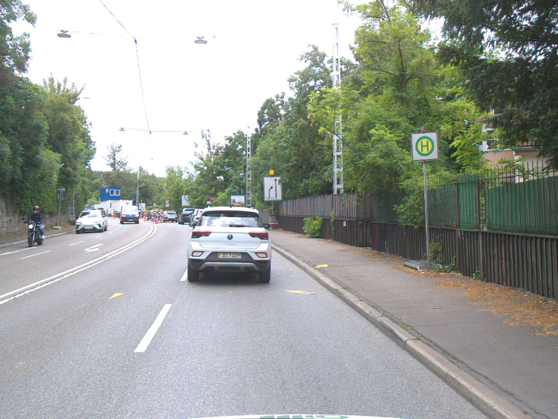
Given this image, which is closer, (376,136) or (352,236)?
(376,136)

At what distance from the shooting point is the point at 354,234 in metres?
21.0

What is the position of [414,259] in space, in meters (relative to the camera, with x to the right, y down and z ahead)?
(3.53, 1.23, 14.73)

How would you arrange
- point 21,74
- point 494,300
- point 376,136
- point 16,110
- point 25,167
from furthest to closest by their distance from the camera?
point 25,167 → point 16,110 → point 21,74 → point 376,136 → point 494,300

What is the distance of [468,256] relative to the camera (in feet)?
37.6

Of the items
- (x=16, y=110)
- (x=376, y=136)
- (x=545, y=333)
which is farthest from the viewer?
(x=16, y=110)

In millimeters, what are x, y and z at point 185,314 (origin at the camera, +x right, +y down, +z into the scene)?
(-1370, 1471, 8272)

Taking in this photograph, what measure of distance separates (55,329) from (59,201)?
128ft

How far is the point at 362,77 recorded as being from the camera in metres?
18.2

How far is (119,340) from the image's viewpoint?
21.7 ft

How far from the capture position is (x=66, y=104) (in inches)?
1743

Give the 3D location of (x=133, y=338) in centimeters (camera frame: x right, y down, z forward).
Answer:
(-172, 144, 662)

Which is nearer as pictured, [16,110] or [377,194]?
[377,194]

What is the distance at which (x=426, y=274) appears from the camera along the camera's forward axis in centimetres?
1184

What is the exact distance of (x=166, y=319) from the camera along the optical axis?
25.7ft

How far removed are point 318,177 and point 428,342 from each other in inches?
1050

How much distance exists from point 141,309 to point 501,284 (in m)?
6.18

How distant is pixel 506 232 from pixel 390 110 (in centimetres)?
791

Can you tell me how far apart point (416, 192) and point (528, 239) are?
5326 millimetres

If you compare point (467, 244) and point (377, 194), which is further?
point (377, 194)

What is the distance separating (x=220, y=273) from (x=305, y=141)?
26.0m

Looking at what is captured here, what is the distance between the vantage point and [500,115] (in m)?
7.73

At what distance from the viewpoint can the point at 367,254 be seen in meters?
16.9
